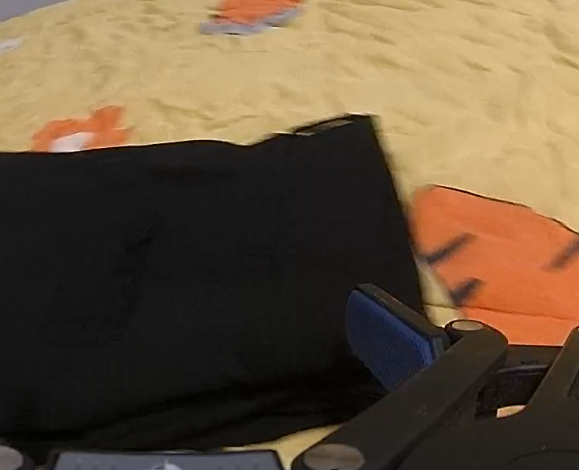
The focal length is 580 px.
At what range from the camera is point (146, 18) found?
600 mm

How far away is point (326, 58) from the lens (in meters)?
0.422

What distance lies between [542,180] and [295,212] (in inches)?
4.94

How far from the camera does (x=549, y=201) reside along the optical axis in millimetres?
253

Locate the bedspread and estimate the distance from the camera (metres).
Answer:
(520,70), 0.350 metres

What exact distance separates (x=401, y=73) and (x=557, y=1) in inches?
7.22

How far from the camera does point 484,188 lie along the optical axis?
0.891ft

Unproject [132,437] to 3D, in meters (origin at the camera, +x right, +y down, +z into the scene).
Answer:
(-0.052, 0.072, 0.189)

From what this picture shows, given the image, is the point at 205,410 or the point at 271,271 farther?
the point at 271,271

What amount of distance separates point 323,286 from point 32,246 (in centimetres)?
14.7

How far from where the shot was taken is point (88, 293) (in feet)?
0.766

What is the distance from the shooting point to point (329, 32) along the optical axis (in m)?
0.466

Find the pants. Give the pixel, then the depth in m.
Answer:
[164,247], 0.248 m

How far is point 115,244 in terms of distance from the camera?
0.838 ft

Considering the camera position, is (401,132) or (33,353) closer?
(33,353)

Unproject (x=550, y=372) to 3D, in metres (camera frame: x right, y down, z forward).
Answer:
(0.042, 0.022, 0.084)

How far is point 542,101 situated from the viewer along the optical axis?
12.48 inches

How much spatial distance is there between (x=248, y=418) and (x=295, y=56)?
1.044 ft

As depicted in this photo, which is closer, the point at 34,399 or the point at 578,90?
the point at 34,399
